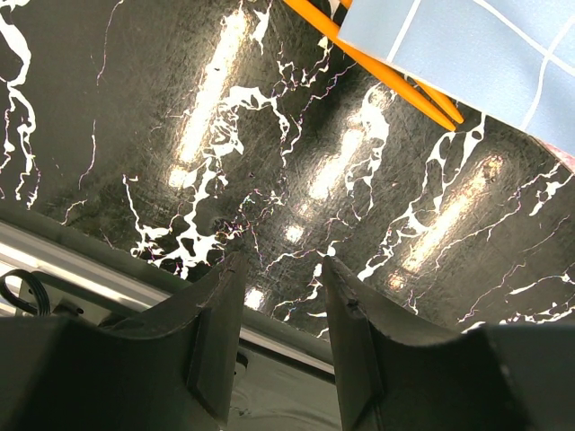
[request] what is distance of the surface at (118, 103) to the camera
Give it in m.
[reply] 0.220
[request] For this image, determine the depth of the surface at (251, 217). Give it in m.
[reply] 0.252
[request] What distance separates the surface at (209, 228) from the surface at (193, 216)? Give it in m.
[reply] 0.014
[request] Camera-wise, the surface at (372, 375) or the surface at (464, 78), which is closer?
[reply] surface at (372, 375)
[request] Distance of the surface at (209, 228) from the lens? Give it in m.
[reply] 0.258
[request] does the surface at (151, 165) exceed 0.1 m in distance from the camera
Reply YES or NO.
[reply] YES.
[request] Quick one: depth of the surface at (193, 216)? Give it in m.
[reply] 0.254
